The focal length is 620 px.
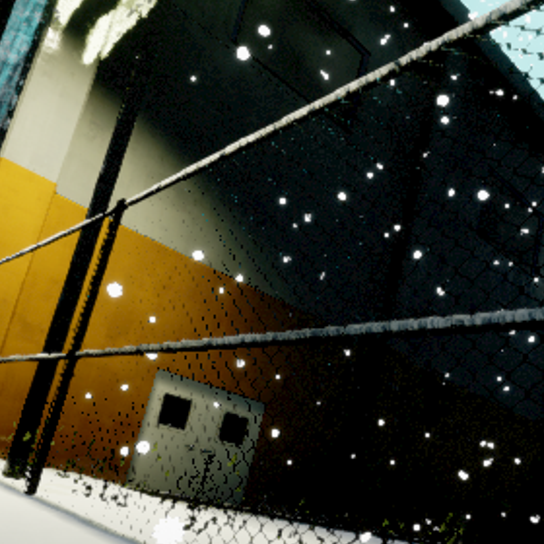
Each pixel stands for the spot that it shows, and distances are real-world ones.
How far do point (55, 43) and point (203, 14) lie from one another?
388 cm

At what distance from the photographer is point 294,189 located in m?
16.3

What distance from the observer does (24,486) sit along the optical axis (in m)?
6.59

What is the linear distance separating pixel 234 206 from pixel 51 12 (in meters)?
4.91

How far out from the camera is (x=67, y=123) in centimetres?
1262

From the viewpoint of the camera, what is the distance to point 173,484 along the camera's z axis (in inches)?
526

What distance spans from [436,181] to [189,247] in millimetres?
8465

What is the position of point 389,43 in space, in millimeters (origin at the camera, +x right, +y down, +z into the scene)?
(3569, -6392, 19078)

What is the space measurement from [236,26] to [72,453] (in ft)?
33.8

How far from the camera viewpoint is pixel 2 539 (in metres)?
3.19

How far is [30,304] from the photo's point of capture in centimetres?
1218

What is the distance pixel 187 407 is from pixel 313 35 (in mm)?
10173

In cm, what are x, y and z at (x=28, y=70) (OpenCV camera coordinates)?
(-417, -337, 1255)

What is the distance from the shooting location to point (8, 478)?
7256mm

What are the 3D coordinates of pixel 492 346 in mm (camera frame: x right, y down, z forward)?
(7732, 2648, 20664)

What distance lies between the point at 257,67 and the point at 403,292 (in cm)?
683

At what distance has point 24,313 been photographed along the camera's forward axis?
12101 millimetres

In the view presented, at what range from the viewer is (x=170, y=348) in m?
4.66
